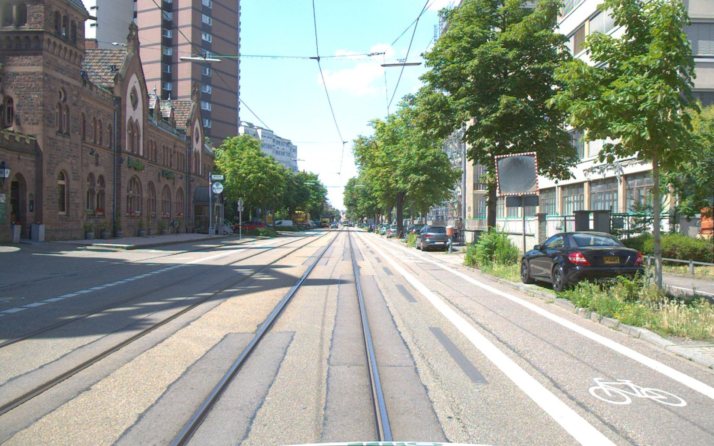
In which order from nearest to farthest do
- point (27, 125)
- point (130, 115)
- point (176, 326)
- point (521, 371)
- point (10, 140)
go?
point (521, 371), point (176, 326), point (10, 140), point (27, 125), point (130, 115)

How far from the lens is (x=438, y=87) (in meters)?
22.4

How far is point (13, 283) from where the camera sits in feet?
48.4

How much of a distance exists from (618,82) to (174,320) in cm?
826

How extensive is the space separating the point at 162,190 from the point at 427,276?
119ft

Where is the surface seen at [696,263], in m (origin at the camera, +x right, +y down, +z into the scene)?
(11.01, 1.38, 19.80)

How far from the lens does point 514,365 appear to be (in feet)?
21.5

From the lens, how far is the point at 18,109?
1155 inches

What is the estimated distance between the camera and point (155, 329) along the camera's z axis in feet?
27.5

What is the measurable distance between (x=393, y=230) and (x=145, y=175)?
28.8m

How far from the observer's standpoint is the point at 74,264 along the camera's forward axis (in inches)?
796

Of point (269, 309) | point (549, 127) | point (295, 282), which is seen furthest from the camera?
point (549, 127)

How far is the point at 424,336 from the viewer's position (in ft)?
26.8

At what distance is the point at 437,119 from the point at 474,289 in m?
7.92

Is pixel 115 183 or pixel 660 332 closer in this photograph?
pixel 660 332

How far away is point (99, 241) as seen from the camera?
101ft

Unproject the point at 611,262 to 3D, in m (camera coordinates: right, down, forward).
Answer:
(5.15, 0.86, 12.40)

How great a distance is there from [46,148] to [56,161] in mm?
1143

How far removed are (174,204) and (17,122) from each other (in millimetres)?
22568

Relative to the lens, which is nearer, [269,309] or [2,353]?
[2,353]

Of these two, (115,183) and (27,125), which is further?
(115,183)

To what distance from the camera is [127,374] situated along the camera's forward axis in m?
5.99

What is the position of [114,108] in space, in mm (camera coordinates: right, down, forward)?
(-15695, -6683, 38003)
